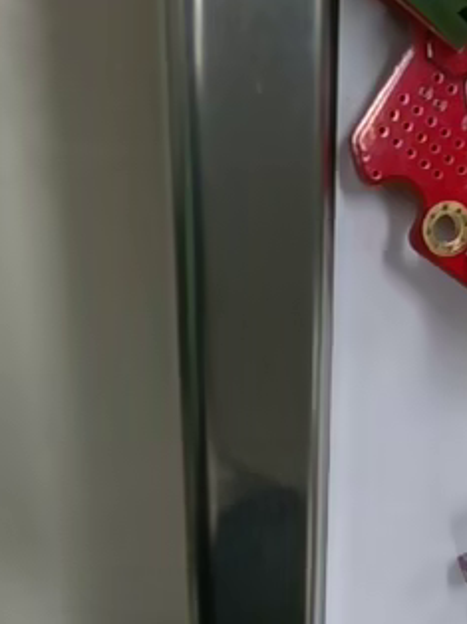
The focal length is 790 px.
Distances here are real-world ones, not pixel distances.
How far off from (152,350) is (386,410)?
0.124 ft

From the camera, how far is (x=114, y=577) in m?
0.117

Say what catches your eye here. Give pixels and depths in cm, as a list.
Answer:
- round red circuit board (422, 134): 11.0 cm

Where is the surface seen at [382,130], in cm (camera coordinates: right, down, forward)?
(2.0, -2.4, 10.9)

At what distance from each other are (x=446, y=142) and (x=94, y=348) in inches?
2.19

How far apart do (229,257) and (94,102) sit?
1.62 inches

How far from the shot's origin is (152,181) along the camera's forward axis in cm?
10.7

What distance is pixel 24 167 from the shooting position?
0.103 meters

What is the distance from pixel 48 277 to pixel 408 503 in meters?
0.067

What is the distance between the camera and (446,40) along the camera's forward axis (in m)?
0.106

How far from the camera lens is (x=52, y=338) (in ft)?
0.354

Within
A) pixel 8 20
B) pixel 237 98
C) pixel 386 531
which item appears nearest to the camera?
pixel 237 98

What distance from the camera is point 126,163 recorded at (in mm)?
105

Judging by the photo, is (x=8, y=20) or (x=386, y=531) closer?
(x=8, y=20)

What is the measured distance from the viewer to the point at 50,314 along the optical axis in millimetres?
107

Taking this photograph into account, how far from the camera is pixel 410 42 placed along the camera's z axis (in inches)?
4.28

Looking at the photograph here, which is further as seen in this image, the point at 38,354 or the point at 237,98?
the point at 38,354

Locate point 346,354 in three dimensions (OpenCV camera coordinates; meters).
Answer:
(0.017, 0.007, 0.118)
